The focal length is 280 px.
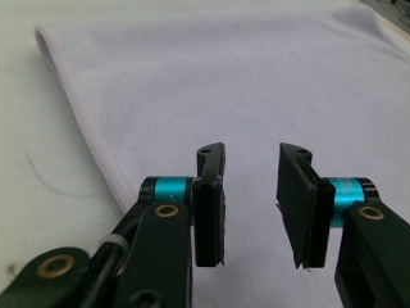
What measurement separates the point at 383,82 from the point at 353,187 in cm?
25.7

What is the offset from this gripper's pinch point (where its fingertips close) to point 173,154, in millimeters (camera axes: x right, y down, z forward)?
(-34, -7, 37)

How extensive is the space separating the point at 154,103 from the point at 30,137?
0.07m

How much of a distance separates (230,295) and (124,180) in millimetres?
69

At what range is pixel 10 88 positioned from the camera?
16.3 centimetres

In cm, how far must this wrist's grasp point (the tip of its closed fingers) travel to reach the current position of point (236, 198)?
4.2

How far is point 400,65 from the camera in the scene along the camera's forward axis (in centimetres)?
30.9

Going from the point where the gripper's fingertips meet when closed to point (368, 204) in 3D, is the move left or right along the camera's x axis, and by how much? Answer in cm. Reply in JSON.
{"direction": "right", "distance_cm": 2.5}

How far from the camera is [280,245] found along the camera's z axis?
139mm

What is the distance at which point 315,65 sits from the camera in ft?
0.81

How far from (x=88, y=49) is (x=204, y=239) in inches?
5.75

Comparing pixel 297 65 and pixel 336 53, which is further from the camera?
pixel 336 53

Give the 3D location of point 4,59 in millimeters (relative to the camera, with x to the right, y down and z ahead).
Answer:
(-121, -57, 177)

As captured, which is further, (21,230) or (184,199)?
(21,230)

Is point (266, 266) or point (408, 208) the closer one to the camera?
point (266, 266)

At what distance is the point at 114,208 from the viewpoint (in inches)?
5.17

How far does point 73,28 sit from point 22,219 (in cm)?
11.9

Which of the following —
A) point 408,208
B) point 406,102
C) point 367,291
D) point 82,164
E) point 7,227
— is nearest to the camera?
point 367,291

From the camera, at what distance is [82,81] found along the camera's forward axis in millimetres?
168

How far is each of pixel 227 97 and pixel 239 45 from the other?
0.06 metres

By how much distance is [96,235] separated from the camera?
124 mm

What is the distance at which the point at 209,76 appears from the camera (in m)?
0.18

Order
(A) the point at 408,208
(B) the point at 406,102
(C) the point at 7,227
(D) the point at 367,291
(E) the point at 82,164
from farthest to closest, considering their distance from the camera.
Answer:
(B) the point at 406,102 → (A) the point at 408,208 → (E) the point at 82,164 → (C) the point at 7,227 → (D) the point at 367,291

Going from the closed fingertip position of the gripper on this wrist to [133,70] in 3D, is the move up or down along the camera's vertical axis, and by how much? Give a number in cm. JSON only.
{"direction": "up", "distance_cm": 5.8}

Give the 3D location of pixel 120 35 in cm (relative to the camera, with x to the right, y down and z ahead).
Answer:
(-5.5, -7.7, 18.5)

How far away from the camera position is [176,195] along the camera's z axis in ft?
0.26

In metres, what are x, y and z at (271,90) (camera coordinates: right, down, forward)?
(0.049, -0.047, 0.202)
